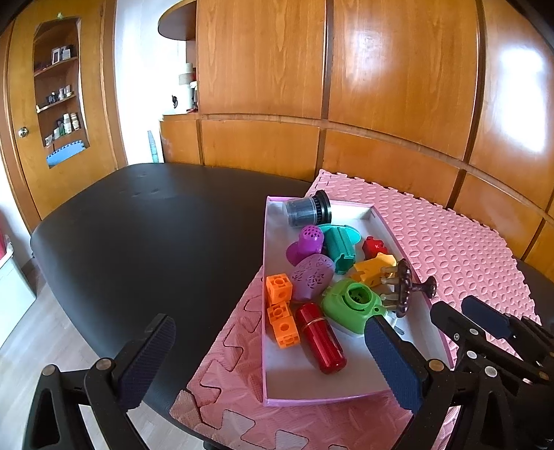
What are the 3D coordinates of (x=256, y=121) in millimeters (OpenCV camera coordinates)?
(-54, -286, 577)

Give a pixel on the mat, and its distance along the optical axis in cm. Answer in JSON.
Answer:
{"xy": [456, 242], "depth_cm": 36.1}

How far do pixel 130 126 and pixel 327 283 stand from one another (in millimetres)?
1877

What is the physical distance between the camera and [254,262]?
31.7 cm

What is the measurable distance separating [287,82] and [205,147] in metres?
0.335

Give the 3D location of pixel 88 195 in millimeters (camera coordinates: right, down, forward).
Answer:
(-604, -114, 545)

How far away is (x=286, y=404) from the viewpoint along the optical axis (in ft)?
0.440

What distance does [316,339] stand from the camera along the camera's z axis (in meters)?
0.177

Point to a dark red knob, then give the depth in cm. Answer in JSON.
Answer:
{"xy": [406, 286], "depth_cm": 19.2}

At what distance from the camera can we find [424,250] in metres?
0.333

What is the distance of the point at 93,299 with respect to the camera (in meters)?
0.246

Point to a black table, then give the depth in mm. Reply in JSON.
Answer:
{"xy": [153, 234], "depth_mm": 374}

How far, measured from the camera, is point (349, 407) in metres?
0.141

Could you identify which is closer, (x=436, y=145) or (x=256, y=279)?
(x=256, y=279)

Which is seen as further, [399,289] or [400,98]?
[400,98]

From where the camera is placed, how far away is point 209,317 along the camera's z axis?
0.236 metres

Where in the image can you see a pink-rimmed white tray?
(267,375)

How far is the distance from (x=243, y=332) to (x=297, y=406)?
90mm

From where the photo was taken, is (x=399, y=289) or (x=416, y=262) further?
(x=416, y=262)

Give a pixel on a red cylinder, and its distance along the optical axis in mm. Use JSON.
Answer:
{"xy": [319, 342], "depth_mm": 175}

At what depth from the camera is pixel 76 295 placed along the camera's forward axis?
24.8 centimetres

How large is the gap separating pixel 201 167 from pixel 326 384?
668mm
